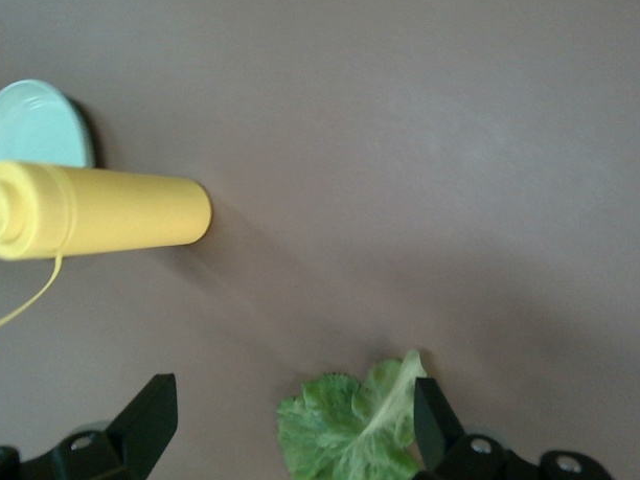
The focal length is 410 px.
closer one? the spot at (43,68) / the spot at (376,287)
Answer:
the spot at (376,287)
the spot at (112,65) or the spot at (420,301) nearer to camera
Answer:
the spot at (420,301)
depth from camera for the spot at (475,228)
Answer:
0.292m
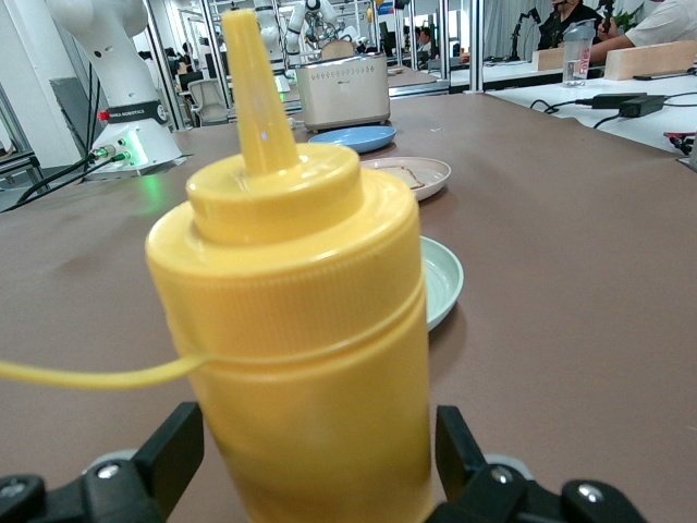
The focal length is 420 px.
closer one? the spot at (410,396) / the spot at (257,43)
Answer:
the spot at (257,43)
the spot at (317,487) or the spot at (612,98) nearer to camera
Answer:
the spot at (317,487)
depth from camera for the spot at (373,495)
Answer:
0.106m
